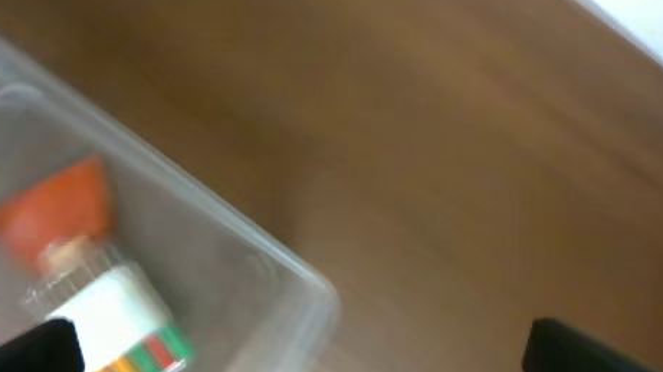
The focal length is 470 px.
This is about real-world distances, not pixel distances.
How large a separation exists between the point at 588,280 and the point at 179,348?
0.37m

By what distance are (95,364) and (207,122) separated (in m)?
0.20

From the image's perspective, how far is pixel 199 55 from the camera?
37.4cm

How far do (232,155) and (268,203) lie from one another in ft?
0.16

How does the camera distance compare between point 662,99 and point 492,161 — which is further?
point 662,99

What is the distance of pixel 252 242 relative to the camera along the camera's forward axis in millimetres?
384

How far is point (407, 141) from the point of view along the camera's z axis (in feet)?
1.35

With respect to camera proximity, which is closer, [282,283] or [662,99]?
[282,283]

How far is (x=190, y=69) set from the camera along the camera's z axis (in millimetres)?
373

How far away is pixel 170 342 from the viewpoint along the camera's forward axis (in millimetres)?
347

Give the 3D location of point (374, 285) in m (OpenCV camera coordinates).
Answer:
(0.036, 0.084, 0.406)

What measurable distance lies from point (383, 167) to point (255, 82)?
0.430 feet

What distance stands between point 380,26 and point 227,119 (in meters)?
0.16

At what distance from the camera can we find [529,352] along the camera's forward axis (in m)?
0.10

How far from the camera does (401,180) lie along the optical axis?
41.2 cm

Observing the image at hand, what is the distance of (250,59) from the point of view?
15.09 inches

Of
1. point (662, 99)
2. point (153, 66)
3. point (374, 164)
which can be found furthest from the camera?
point (662, 99)

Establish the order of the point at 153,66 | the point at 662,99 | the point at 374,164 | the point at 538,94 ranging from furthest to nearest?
the point at 662,99 → the point at 538,94 → the point at 374,164 → the point at 153,66

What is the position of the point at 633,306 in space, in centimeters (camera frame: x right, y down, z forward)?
(28.3, 11.3, 46.1)

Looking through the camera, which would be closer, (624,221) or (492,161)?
(492,161)

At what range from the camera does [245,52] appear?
382mm

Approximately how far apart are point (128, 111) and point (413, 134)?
0.788 ft

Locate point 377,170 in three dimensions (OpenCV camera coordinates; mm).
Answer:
(39, -14, 407)
